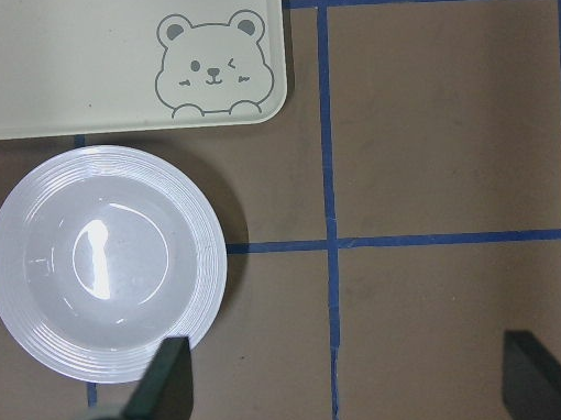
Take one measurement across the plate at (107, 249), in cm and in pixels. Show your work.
Physical size ≈ 22.1 cm
Edges: (3, 320), (208, 203)
Apparent size = √((208 - 3)² + (320 - 203)²) = 236 px
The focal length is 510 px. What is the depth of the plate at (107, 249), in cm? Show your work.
Distance from the camera = focal length · physical size / apparent size = 510 · 22.1 / 236 = 47.8 cm
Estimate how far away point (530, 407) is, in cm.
12.9
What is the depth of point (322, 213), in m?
0.503
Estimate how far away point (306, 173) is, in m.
0.502
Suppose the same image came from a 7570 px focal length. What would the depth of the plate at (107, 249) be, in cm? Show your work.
Distance from the camera = focal length · physical size / apparent size = 7570 · 22.1 / 236 = 708.9 cm
